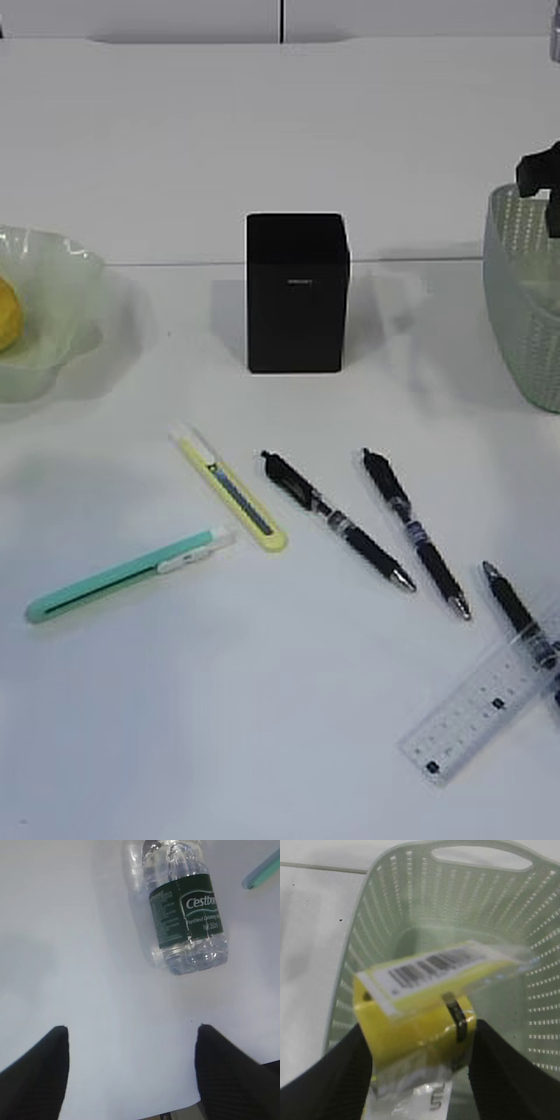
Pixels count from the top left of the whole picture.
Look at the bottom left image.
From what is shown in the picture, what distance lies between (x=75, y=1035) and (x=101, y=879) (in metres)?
0.168

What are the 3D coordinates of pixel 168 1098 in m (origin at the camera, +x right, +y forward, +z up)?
(0.031, 0.317, -0.127)

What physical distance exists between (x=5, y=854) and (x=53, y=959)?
4.76 inches

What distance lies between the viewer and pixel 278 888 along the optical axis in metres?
0.307

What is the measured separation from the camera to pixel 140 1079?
0.314 metres

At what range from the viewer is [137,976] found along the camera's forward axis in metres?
0.307

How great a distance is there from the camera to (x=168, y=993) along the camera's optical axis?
31.0 centimetres

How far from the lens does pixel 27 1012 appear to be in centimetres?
30.5

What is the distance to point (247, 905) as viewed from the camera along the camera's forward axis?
0.307 metres

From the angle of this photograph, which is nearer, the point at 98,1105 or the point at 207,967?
the point at 207,967

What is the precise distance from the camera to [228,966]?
0.310 metres

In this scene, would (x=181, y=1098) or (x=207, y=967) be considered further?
(x=181, y=1098)

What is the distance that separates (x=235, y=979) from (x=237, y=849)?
13.6 centimetres

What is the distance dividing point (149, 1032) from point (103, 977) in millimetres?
77

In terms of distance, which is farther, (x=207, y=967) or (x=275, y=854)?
(x=275, y=854)

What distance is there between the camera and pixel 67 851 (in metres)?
0.296

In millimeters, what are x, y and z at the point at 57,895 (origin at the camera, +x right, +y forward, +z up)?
(-87, 298, 89)
